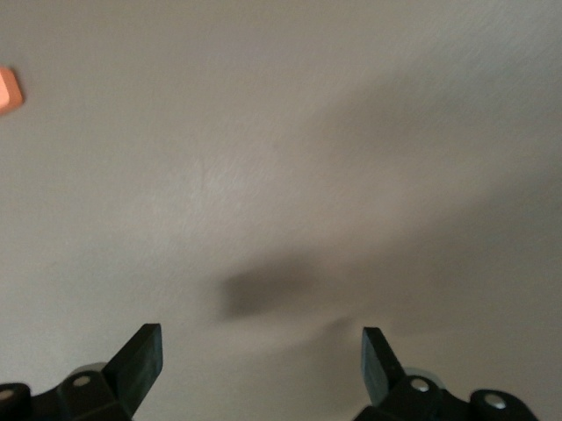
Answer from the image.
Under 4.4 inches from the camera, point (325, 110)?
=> No
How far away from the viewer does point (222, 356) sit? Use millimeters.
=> Approximately 189 millimeters
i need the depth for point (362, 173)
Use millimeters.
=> Approximately 158 millimeters
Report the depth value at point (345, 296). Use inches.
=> Approximately 6.7 inches
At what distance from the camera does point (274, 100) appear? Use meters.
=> Approximately 0.160 meters
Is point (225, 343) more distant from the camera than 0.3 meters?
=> No
